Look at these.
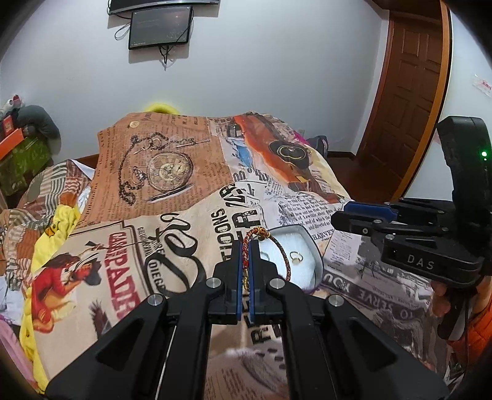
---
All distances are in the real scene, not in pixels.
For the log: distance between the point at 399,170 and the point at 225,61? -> 72.0 inches
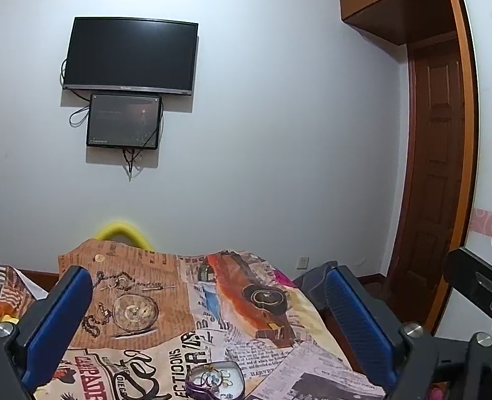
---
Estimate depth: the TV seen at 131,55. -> 52.2 inches
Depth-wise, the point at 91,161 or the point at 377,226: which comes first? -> the point at 91,161
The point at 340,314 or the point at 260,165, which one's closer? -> the point at 340,314
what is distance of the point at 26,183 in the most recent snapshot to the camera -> 51.4 inches
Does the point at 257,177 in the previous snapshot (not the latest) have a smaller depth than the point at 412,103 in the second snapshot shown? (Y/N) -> Y
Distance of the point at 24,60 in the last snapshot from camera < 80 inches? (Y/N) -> Y
